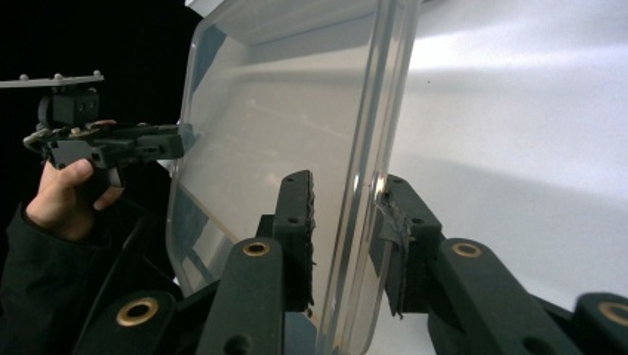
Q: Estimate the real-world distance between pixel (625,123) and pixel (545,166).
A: around 22 millimeters
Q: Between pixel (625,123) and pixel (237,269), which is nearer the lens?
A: pixel (237,269)
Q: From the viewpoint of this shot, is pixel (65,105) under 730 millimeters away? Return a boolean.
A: true
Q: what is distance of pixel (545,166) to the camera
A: around 101 millimeters
